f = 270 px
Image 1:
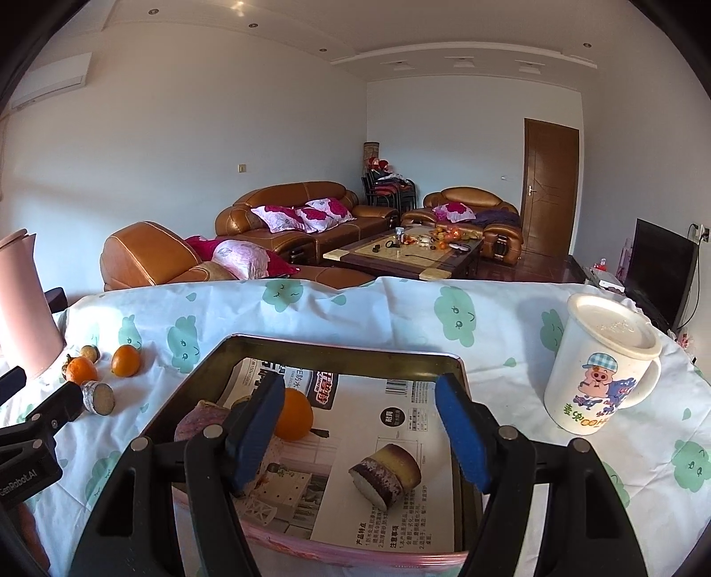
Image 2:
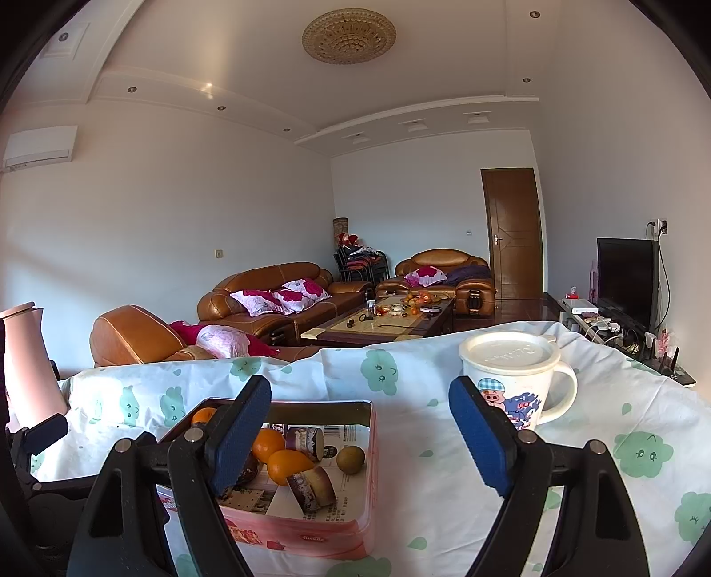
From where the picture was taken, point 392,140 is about 13.0 feet away.
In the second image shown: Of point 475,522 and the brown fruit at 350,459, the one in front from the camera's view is point 475,522.
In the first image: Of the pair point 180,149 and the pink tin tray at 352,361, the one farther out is point 180,149.
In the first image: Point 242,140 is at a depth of 7.5 feet.
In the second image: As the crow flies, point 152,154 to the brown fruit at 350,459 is 9.9 feet.
